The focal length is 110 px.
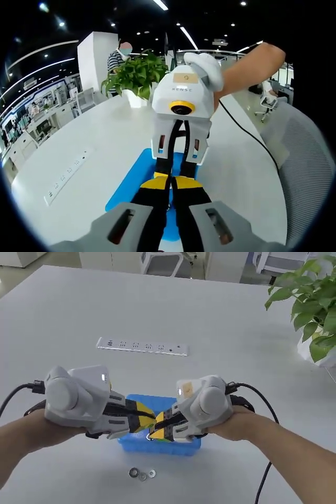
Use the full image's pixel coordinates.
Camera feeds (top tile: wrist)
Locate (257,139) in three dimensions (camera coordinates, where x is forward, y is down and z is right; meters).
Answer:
(0.294, 0.048, 0.302)

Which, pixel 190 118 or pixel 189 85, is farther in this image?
pixel 190 118

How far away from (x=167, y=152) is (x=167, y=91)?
0.088 meters

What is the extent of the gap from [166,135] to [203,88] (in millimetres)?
88

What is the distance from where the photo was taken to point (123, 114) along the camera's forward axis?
0.584 m

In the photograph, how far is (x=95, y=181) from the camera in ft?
0.699

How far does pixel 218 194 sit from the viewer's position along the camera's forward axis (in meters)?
0.176

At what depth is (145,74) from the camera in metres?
0.463

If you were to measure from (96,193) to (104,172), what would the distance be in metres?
0.066

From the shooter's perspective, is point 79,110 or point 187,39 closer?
point 79,110

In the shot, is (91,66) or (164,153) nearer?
(164,153)

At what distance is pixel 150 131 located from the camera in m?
0.410

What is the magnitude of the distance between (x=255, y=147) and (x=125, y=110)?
0.680 metres

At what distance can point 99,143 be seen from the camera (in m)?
0.356

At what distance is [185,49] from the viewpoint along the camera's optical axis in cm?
495.7

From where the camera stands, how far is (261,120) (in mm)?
1958

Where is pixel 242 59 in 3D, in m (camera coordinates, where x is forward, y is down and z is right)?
(0.178, -0.151, 0.165)
